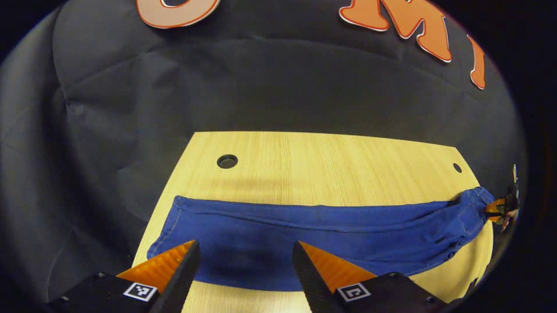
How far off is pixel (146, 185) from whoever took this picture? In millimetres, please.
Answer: 520
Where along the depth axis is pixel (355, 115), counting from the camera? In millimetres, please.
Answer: 464
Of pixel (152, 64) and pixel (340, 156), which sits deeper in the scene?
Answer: pixel (340, 156)
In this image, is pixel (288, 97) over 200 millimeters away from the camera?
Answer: yes
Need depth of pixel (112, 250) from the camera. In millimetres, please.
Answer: 399
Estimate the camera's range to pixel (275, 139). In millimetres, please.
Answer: 512
